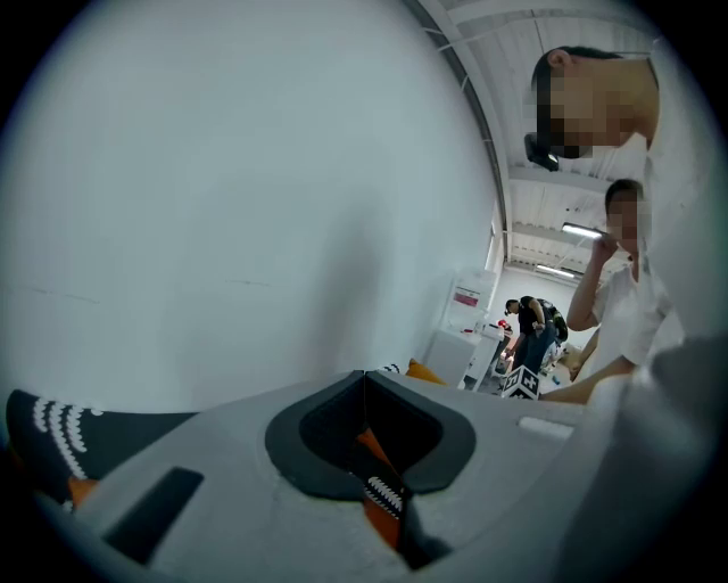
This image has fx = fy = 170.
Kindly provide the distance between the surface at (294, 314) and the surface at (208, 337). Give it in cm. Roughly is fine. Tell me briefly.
They're about 22 cm apart.
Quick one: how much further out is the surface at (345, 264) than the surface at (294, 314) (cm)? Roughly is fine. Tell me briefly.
The surface at (345, 264) is farther by 8 cm.
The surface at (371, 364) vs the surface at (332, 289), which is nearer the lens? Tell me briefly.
The surface at (332, 289) is nearer the lens.
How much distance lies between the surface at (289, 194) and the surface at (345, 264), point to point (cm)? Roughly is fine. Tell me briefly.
~25 cm
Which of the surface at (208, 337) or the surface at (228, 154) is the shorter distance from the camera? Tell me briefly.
Closer: the surface at (228, 154)
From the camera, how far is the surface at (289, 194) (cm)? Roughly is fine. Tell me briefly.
Around 35 cm.
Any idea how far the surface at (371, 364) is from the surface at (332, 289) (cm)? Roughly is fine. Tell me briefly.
Straight line: 45 cm.
